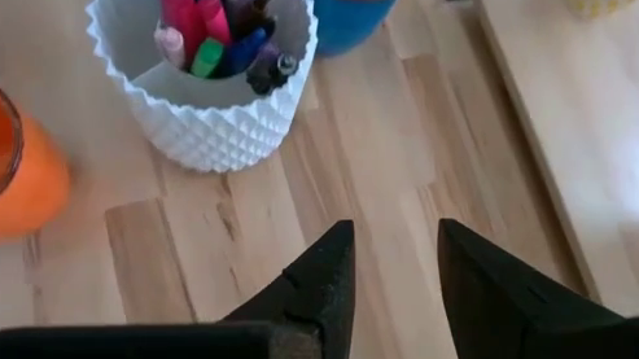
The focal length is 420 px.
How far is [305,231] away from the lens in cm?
33.8

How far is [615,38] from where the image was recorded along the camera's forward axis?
0.382m

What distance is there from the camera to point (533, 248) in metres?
0.367

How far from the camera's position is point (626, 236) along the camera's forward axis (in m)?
0.335

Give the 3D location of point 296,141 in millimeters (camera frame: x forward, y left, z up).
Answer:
(353, 18, 31)

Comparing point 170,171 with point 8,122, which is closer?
point 8,122

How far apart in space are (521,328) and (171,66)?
23.0 cm

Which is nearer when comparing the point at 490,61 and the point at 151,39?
the point at 151,39

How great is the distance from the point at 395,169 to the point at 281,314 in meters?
0.310

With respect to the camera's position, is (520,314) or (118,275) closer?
(520,314)

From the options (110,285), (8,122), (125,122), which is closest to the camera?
(8,122)

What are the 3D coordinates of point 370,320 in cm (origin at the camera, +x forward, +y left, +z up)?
(33.1, -4.0, -11.0)

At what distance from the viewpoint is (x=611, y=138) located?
35.5cm

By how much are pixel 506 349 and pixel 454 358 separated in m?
0.302

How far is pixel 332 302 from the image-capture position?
0.214ft

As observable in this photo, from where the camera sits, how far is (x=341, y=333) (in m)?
0.075

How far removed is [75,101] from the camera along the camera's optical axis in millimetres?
331

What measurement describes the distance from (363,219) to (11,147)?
25.4 centimetres

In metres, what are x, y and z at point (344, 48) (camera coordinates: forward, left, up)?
(0.355, -0.022, 0.111)

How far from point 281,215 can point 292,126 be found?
7.6 centimetres

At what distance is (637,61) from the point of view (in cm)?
38.0

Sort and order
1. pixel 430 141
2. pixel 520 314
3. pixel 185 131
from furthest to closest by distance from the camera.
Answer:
pixel 430 141, pixel 185 131, pixel 520 314

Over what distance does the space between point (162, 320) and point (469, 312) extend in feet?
0.904
